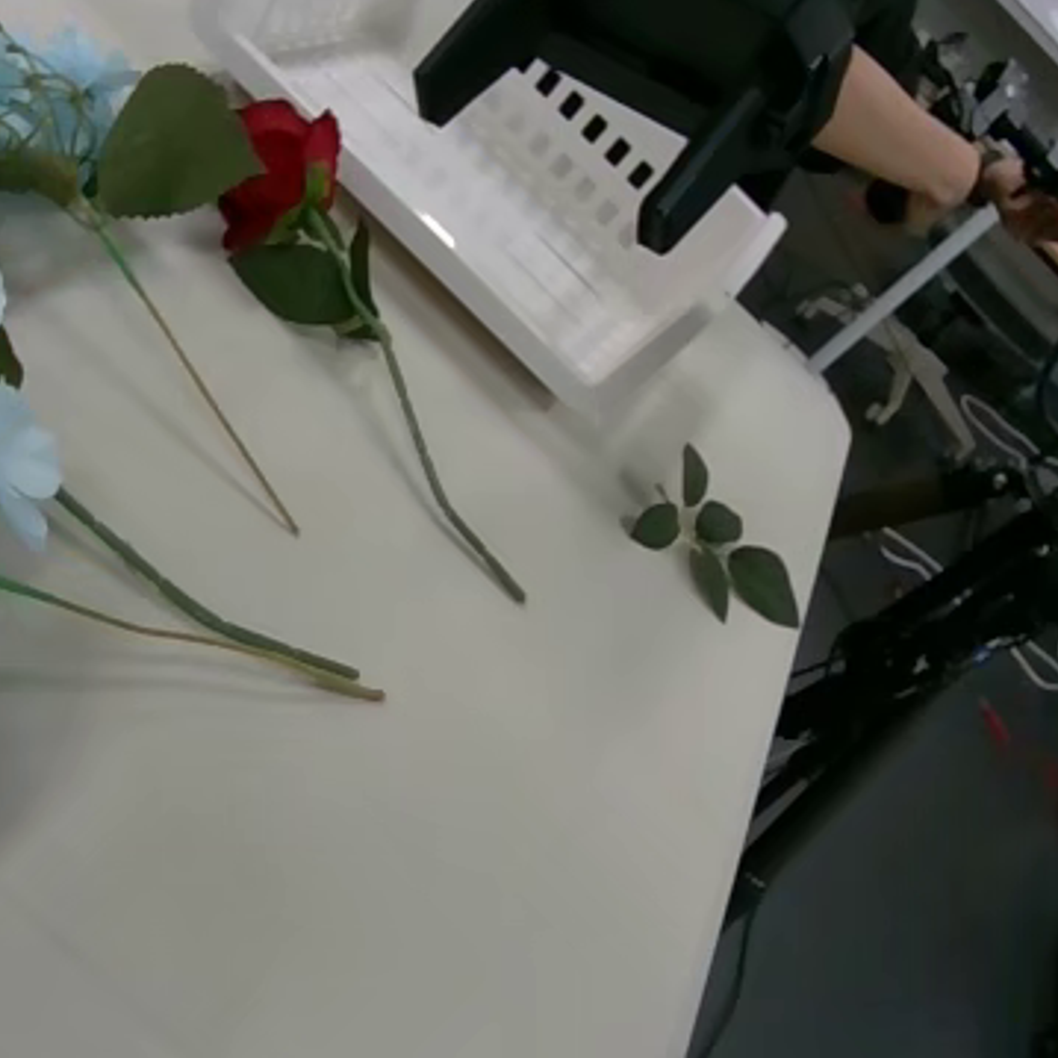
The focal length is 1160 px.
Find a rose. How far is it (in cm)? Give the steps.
Location: (299, 163)
Opposite edges: (269, 238), (295, 111)
Span in the image = √((295 − 269)² + (238 − 111)²) = 130 px
Real span ≈ 7.1 cm
Depth = focal length × real span ÷ span in the image = 1160 × 7.1 ÷ 130 = 63.4 cm
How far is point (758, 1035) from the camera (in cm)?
167.8
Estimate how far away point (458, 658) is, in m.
0.56
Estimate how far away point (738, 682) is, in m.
0.70
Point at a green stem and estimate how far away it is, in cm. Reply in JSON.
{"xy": [319, 222], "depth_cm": 63.1}
